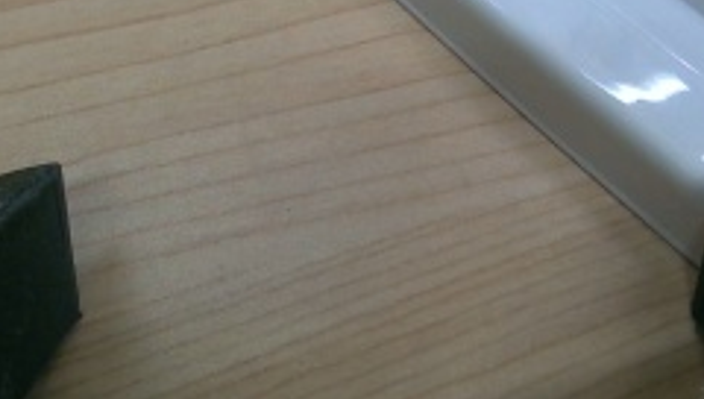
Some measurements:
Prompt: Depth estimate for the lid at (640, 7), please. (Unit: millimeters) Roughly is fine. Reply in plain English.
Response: The depth of the lid at (640, 7) is 115 mm.

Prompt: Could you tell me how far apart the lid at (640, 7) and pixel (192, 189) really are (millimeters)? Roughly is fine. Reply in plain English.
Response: A straight line from the lid at (640, 7) to pixel (192, 189) would be 86 mm long.

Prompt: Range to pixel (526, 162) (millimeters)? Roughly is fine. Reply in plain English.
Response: The camera is separated from pixel (526, 162) by 107 mm.

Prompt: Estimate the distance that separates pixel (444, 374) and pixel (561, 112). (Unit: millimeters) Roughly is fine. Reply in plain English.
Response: Between pixel (444, 374) and pixel (561, 112), the distance is 46 mm.

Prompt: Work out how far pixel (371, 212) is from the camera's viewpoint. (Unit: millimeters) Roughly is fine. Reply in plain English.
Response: Seen from the camera, pixel (371, 212) lies at a depth of 103 mm.

